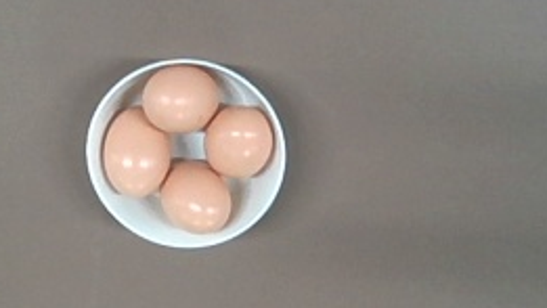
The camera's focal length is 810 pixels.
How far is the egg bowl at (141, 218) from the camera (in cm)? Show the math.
Actual size ≈ 12.1 cm
Edge pixels: (86, 154), (286, 154)
Size in the image = 286 − 86 = 200 px
Depth = focal length × actual size ÷ size in the image = 810 × 12.1 ÷ 200 = 49.0 cm
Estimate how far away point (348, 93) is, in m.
0.510
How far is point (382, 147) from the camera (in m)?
0.521
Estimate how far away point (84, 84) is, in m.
0.520
